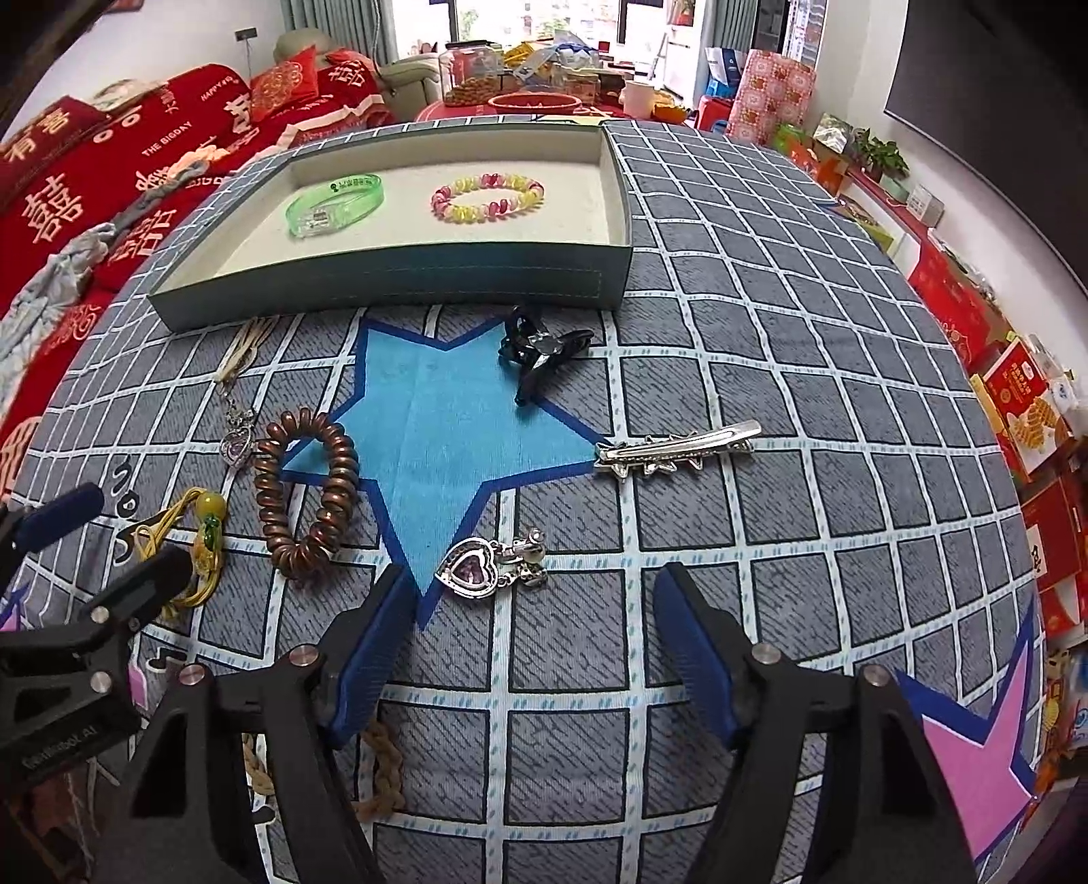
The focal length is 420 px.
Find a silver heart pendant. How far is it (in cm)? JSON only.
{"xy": [470, 572], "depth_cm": 12.1}
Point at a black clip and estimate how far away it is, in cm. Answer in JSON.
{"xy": [527, 345], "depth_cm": 15.1}
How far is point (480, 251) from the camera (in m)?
0.15
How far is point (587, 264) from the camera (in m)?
0.16
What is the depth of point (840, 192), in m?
1.30
